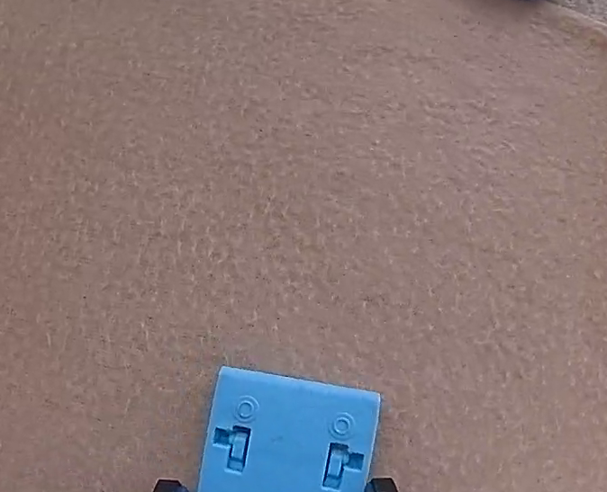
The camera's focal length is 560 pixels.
> I need the depth offset of pixel <384, 71> relative to pixel <422, 356>, please. No need to be exact.
Around 3 centimeters.
> Estimate the camera's range to pixel <496, 80>. No need to be exact.
Around 16 centimeters.
> So how much further back is pixel <59, 129> than pixel <175, 452>, then? No need to be exact.
Around 3 centimeters.
> Estimate depth: pixel <315, 172>. No need to be exact.
Around 14 centimeters.
> Give me the depth of pixel <49, 433>. No need to be exact.
Around 12 centimeters.
